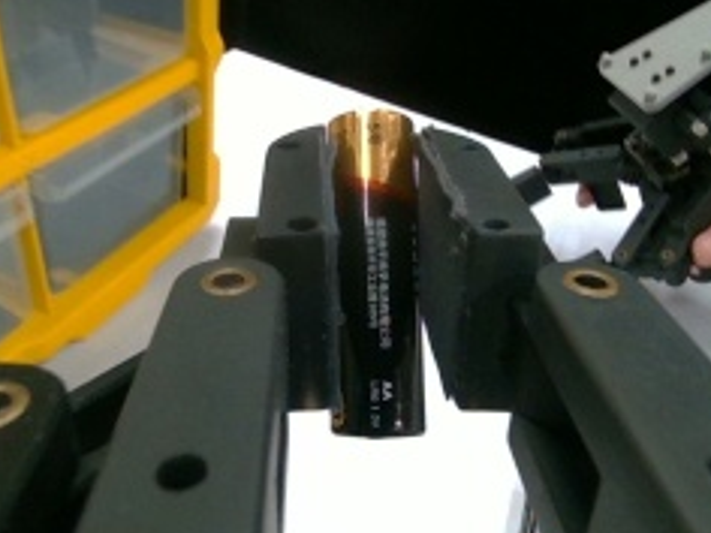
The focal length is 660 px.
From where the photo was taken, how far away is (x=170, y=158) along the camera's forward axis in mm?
378

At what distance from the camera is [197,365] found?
0.064 meters

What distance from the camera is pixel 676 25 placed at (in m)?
0.334

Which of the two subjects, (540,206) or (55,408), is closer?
(55,408)

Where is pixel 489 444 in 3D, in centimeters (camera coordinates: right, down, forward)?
(6.7, 8.9, 33.4)

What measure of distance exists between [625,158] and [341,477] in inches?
9.51

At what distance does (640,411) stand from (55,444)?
0.054 metres

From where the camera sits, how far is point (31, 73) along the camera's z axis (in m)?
0.256

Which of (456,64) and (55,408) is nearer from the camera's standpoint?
(55,408)

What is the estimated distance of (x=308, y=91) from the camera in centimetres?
60.7

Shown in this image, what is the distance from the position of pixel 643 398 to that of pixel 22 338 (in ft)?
1.012

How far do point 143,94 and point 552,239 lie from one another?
0.991 feet

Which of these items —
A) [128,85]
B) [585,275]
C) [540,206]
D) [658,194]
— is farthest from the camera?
[540,206]

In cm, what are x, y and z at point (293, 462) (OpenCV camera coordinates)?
(-2.9, 9.2, 30.9)

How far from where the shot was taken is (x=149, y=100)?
325 mm

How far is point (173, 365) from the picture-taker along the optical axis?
2.53 inches

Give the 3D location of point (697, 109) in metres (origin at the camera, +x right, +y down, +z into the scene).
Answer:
(0.171, -0.079, 0.330)

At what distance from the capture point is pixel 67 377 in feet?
1.059

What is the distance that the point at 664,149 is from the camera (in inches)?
13.59

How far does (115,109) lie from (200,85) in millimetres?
65

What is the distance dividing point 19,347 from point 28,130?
0.344ft

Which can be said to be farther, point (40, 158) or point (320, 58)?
point (320, 58)

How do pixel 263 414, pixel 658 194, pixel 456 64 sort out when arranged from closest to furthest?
1. pixel 263 414
2. pixel 658 194
3. pixel 456 64
